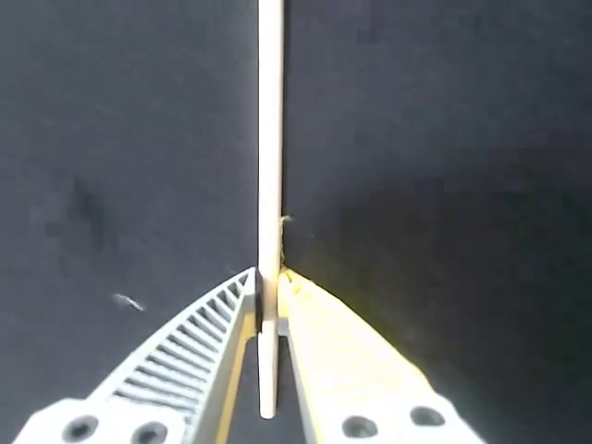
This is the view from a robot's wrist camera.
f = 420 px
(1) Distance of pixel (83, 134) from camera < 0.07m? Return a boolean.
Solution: false
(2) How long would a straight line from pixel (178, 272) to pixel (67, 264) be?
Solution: 0.05m
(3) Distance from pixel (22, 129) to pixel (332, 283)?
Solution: 0.13m
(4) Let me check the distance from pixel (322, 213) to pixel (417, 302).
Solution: 0.05m
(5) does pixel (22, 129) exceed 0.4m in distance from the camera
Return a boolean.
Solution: false
